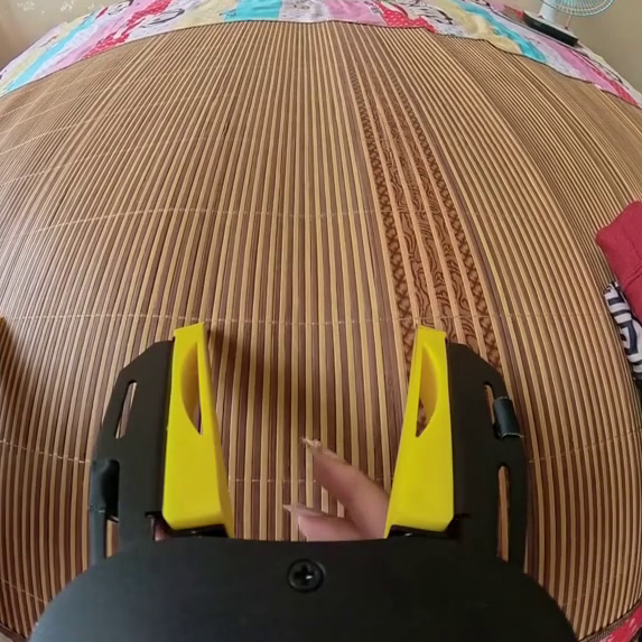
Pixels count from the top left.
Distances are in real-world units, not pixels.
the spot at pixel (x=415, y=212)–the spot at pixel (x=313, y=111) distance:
0.153 m
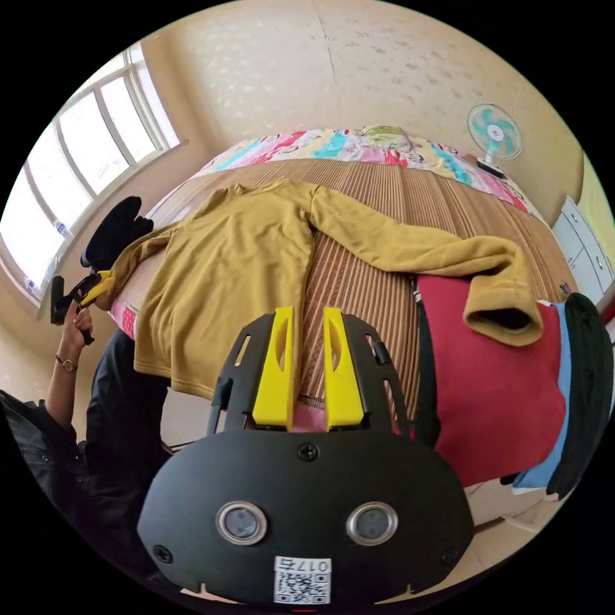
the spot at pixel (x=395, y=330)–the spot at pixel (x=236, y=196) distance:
0.572 m
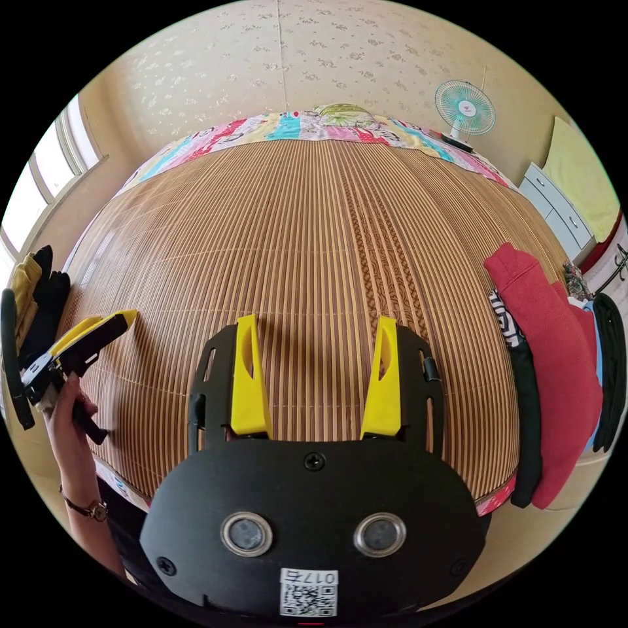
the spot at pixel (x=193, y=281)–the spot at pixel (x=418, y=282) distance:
0.260 m
